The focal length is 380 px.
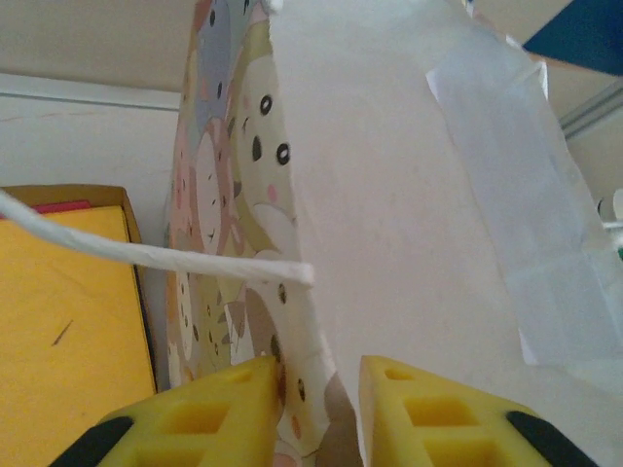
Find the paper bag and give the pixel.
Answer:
[389,243]

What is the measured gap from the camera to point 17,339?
24.9 centimetres

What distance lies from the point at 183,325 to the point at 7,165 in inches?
9.49

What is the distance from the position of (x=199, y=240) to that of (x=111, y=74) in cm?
32.0

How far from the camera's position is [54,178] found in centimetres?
31.7

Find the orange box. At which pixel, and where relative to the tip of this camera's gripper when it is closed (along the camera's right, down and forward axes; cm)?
[68,341], offset (-16.9, 3.9, 16.7)

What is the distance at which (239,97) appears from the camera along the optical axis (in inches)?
4.08

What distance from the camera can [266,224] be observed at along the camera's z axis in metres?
0.092

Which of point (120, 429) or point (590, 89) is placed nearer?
point (120, 429)

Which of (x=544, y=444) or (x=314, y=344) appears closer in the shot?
(x=544, y=444)

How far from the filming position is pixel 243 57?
0.328 ft

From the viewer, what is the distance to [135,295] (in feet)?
0.945

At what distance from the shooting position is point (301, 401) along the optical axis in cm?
7.9

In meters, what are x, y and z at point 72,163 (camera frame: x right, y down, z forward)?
(-0.207, -0.060, 0.327)

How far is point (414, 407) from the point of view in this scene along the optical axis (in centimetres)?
7.0

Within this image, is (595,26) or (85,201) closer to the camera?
(85,201)

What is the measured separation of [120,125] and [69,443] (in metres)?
0.265

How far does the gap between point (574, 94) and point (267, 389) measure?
740 millimetres

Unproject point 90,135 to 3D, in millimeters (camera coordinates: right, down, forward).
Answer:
(-201, -88, 343)
